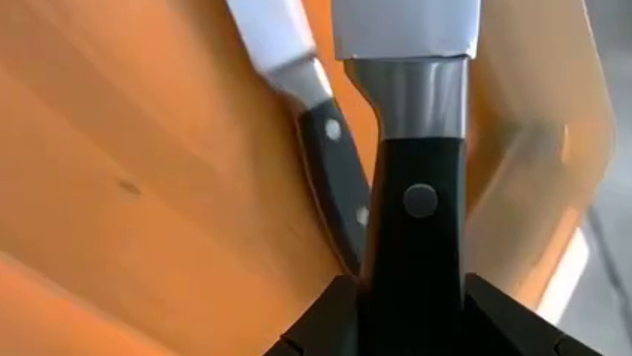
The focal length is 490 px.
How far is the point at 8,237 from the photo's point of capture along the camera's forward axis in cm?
13.2

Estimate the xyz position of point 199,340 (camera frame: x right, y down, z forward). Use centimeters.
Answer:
(-3.9, 5.5, 16.7)

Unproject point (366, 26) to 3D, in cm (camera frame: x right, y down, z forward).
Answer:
(0.9, -2.6, 8.5)

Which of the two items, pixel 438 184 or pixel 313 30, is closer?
pixel 438 184

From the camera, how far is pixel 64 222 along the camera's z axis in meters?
0.14

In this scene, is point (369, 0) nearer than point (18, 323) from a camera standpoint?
Yes

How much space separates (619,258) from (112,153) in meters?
3.26

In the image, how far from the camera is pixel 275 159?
17.8cm

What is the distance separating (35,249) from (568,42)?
0.716 ft

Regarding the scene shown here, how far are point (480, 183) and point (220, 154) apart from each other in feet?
0.47

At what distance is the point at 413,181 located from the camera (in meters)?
0.09

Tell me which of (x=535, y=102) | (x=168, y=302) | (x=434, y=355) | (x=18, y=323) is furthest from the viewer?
(x=535, y=102)

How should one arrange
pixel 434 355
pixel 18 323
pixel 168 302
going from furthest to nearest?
pixel 168 302 > pixel 18 323 > pixel 434 355

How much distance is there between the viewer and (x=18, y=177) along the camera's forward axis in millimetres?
131

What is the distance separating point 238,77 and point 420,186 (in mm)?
98

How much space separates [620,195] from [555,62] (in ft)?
9.72

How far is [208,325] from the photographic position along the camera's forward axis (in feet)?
0.55

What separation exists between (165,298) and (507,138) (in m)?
0.19

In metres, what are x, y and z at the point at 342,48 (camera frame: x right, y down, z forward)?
(0.005, -0.023, 0.087)

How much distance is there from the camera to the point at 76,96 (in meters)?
0.14

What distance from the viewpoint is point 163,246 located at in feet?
0.51

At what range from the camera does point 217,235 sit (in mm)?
167

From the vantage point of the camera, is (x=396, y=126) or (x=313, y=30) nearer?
(x=396, y=126)
